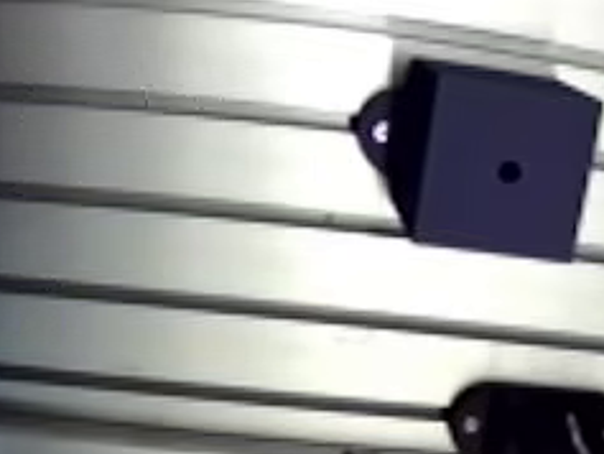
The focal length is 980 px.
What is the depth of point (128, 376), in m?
0.519
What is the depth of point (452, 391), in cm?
52.3
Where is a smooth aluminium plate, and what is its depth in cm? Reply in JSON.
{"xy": [307, 271], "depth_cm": 49.5}
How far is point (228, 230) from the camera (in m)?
0.485
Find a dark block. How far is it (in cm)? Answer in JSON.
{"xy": [490, 131], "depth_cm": 39.7}
